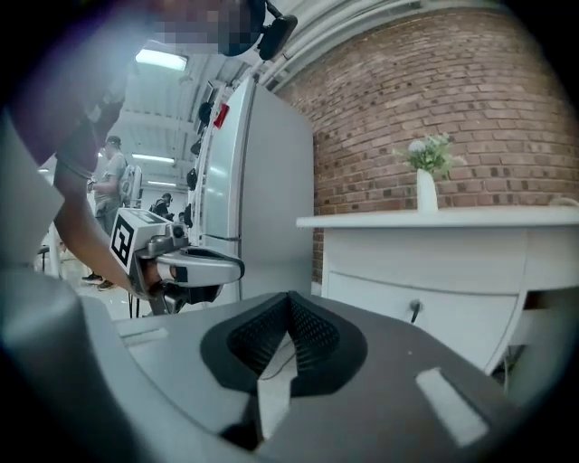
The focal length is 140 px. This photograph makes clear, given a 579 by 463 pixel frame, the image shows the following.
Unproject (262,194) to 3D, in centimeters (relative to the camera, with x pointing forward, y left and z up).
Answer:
(58.7, 11.3, 14.2)

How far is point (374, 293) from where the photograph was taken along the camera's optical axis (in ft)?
0.592

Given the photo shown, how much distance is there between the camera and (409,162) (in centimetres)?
50.6

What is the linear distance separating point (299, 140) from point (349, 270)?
83.6 centimetres

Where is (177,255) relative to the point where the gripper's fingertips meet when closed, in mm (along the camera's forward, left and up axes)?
(41, 137, 16)

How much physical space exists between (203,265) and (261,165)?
54.7cm

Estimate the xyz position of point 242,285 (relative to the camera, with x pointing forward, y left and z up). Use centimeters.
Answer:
(50.6, 18.6, -23.3)

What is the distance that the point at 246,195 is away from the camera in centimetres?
52.7

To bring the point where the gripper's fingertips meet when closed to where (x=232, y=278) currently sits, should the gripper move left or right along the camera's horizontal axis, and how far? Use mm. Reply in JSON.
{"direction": "left", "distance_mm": 59}

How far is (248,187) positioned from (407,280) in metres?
0.558

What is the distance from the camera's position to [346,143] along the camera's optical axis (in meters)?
0.760

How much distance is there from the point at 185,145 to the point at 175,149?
42.7cm

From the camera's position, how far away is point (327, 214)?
0.870 meters

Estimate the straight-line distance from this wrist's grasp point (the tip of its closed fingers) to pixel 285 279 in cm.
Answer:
62.9

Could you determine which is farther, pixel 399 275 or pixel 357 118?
pixel 357 118

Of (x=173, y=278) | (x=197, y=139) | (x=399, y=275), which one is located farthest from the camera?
(x=197, y=139)

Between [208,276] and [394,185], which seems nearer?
[208,276]

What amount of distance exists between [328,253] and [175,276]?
0.242m

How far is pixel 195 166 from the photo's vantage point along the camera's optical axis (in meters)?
1.384

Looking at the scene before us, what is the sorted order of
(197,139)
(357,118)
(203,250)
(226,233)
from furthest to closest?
(197,139) → (357,118) → (226,233) → (203,250)

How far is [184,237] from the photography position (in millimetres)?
204

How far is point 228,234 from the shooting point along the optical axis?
47.2 cm

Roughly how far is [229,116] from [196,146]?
122.3 centimetres

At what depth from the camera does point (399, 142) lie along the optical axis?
531 millimetres

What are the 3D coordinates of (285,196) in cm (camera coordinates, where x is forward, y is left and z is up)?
(68.9, 1.6, 15.6)

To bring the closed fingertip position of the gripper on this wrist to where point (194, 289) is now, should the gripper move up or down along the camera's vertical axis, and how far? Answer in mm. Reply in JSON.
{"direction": "down", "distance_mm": 37}

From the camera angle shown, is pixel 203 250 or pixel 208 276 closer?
pixel 208 276
